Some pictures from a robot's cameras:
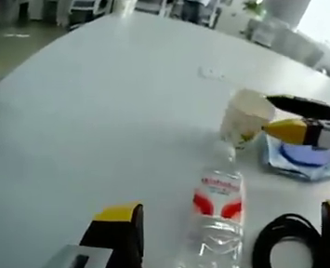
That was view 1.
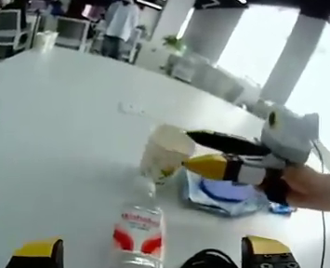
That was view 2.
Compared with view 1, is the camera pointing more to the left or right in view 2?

right

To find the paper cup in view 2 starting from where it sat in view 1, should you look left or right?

left

